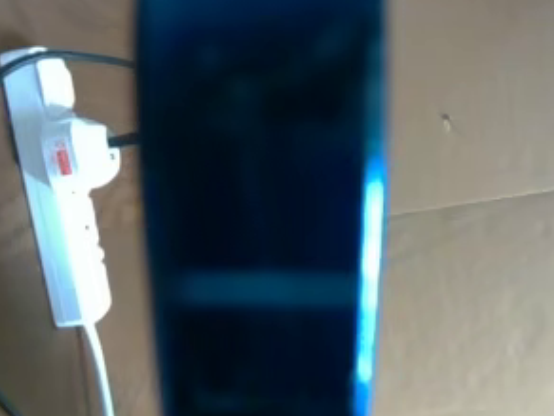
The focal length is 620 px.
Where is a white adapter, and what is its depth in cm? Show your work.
Position in the image: (67, 156)
Edge pixels: (46, 59), (103, 315)
Apparent size = sqrt((103 - 46)^2 + (315 - 59)^2) = 262 px
Real size ≈ 19.6 cm
Depth = focal length * real size / apparent size = 620 * 19.6 / 262 = 46.4 cm
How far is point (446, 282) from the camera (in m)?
0.853
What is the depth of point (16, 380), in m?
0.400
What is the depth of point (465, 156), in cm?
82.5
